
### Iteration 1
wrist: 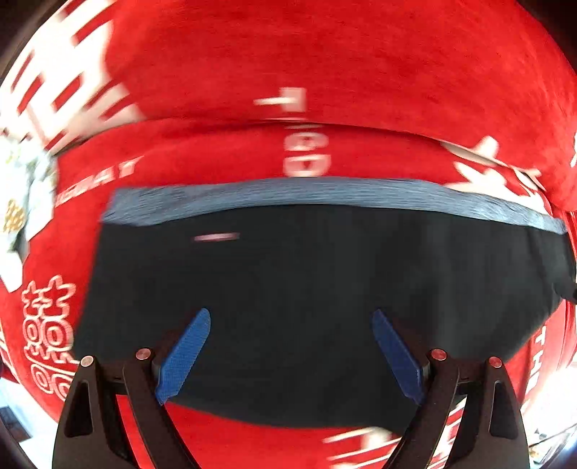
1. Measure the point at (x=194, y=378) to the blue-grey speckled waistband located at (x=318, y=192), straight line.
~20.7 centimeters
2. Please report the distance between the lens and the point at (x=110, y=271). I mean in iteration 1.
Depth: 18.2 centimeters.

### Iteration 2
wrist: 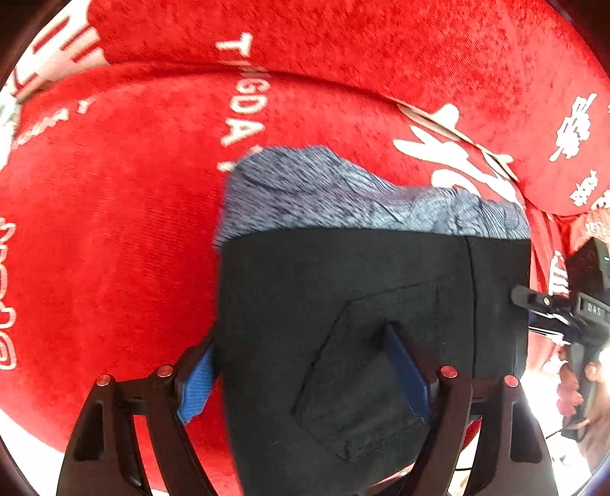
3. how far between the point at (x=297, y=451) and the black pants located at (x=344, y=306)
~8.0 centimeters
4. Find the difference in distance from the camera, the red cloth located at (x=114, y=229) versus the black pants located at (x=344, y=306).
2.3 centimeters more distance.
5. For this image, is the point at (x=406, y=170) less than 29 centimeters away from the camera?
Yes.
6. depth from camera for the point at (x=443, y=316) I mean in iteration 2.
I'd estimate 12.7 centimeters.
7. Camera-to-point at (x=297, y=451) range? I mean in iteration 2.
The camera is 8.8 centimeters from the point at (x=297, y=451).
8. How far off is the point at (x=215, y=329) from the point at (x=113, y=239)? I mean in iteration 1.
I'd say 15.2 centimeters.
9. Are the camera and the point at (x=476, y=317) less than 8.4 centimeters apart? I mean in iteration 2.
No.
